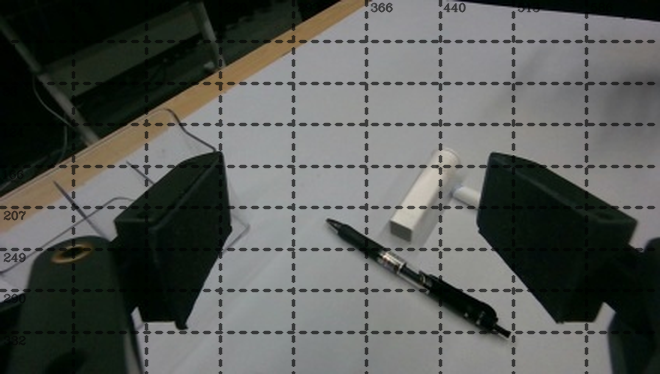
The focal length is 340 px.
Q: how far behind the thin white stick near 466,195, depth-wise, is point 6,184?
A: approx. 1152 mm
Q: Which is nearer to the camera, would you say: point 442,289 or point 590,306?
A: point 590,306
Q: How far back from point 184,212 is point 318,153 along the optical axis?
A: approx. 269 mm
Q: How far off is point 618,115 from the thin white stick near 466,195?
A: approx. 196 mm
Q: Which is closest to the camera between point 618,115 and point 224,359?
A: point 224,359
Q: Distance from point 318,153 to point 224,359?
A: approx. 203 mm
